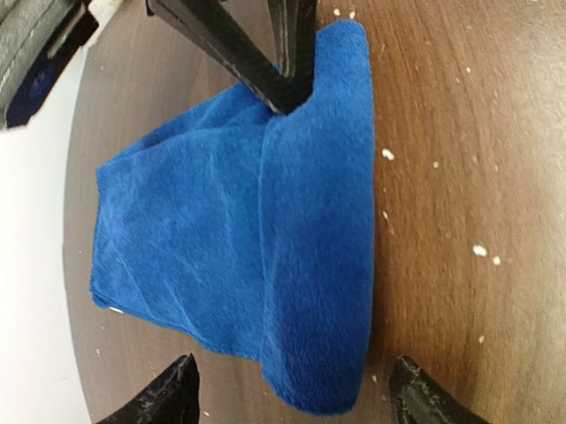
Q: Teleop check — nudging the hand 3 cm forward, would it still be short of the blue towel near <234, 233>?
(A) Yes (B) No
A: A
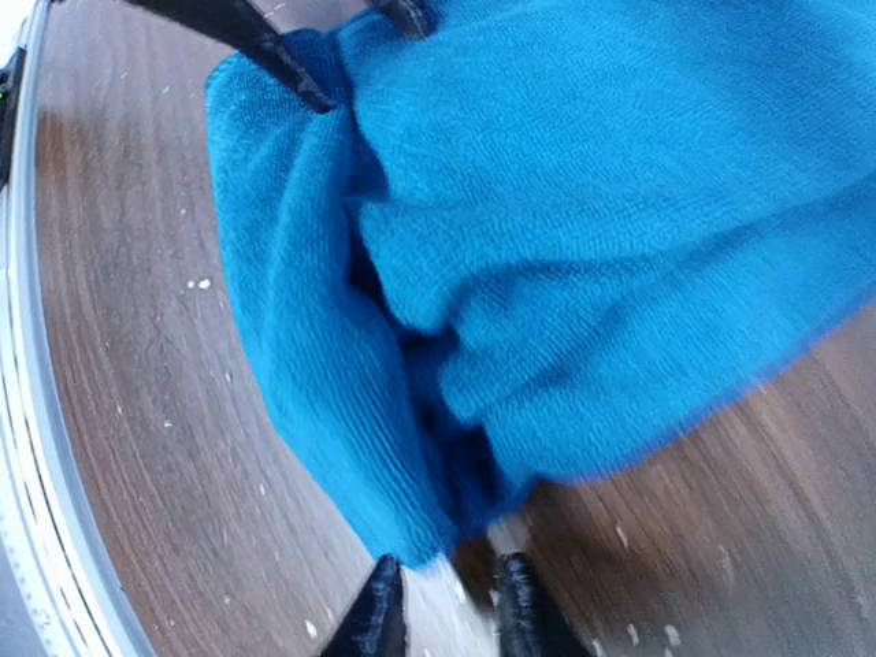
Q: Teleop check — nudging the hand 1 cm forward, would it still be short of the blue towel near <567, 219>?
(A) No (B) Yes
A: B
